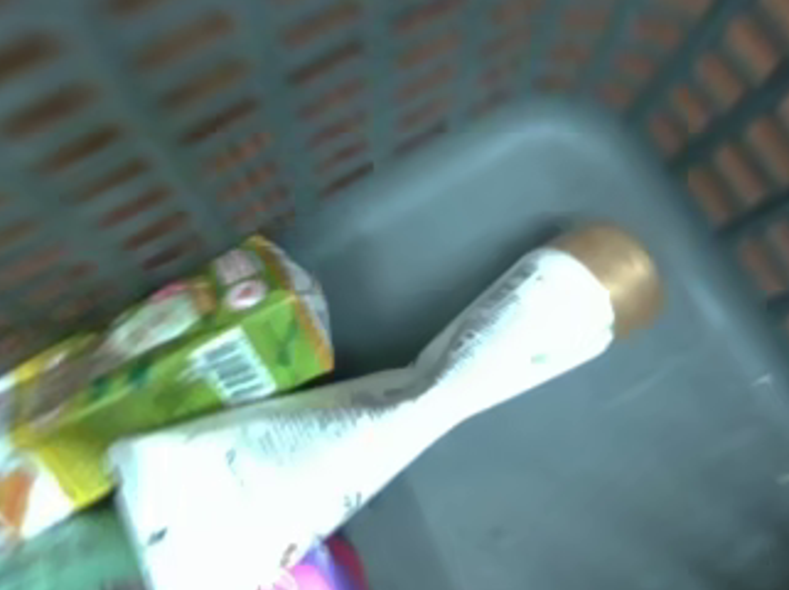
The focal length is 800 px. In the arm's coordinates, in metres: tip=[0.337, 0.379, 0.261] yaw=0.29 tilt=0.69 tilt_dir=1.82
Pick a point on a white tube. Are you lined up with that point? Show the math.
White tube: pixel (244, 483)
Going straight down, the gripper lands at: (355, 488)
Gap right in the picture ~ -0.037 m
Gap up in the picture ~ 0.002 m
Picture right, in the arm's axes = (cos(yaw), sin(yaw)) = (cos(0.29), sin(0.29)) = (0.958, 0.286)
Picture up, in the arm's axes = (-sin(yaw), cos(yaw)) = (-0.286, 0.958)
Move = gap right * picture right + gap up * picture up = -0.037 * (0.958, 0.286) + 0.002 * (-0.286, 0.958) = (-0.036, -0.009) m
Goal = tip + move = (0.337, 0.379) + (-0.036, -0.009) = (0.301, 0.370) m
Distance to move = sqrt((-0.036)**2 + (-0.009)**2) = 0.037 m
Lined up (within 0.02 m)? 0.037 >= 0.02, so no
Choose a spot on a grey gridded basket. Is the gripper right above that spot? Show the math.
Grey gridded basket: pixel (11, 52)
Going straight down, the gripper lands at: (355, 488)
Gap right in the picture ~ -0.072 m
Gap up in the picture ~ 0.089 m
Picture right, in the arm's axes = (cos(yaw), sin(yaw)) = (cos(0.29), sin(0.29)) = (0.958, 0.286)
Picture up, in the arm's axes = (-sin(yaw), cos(yaw)) = (-0.286, 0.958)
Move = gap right * picture right + gap up * picture up = -0.072 * (0.958, 0.286) + 0.089 * (-0.286, 0.958) = (-0.094, 0.065) m
Goal = tip + move = (0.337, 0.379) + (-0.094, 0.065) = (0.243, 0.444) m
Distance to move = sqrt((-0.094)**2 + 0.065**2) = 0.114 m
Lined up (within 0.02 m)? 0.114 >= 0.02, so no
